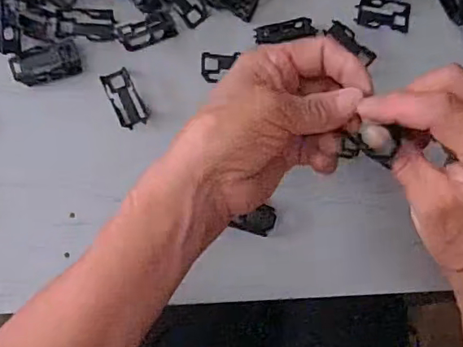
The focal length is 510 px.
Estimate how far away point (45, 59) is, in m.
0.341
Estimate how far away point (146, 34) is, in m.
0.350
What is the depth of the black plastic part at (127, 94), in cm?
35.2
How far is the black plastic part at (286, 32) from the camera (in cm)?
36.2
